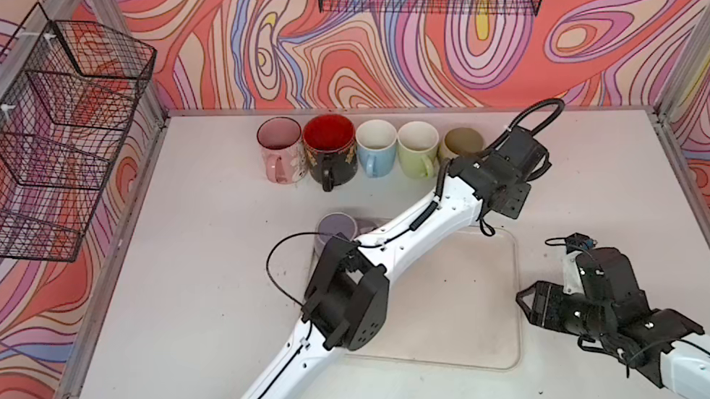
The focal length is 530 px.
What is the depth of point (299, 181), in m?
1.096
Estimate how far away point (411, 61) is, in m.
1.169
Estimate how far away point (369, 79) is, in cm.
120.8
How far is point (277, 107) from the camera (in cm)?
125.6
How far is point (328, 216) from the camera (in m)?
0.943
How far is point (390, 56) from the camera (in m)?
1.163
